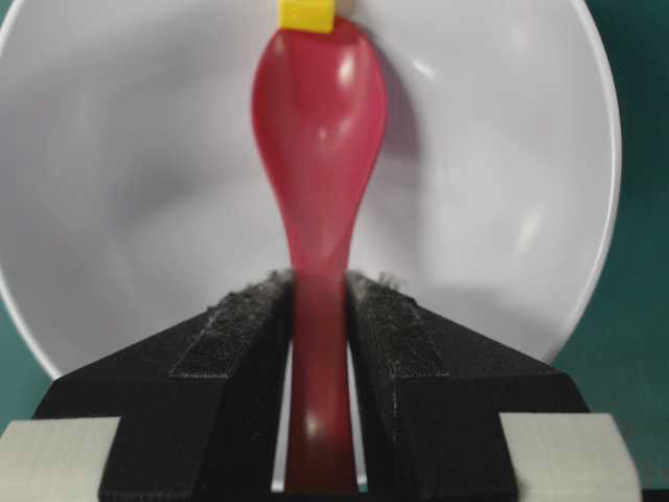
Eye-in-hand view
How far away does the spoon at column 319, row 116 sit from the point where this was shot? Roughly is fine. 18 cm
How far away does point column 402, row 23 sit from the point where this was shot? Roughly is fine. 19 cm
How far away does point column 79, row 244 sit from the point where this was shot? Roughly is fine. 19 cm
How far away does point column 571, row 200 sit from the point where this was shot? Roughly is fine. 16 cm
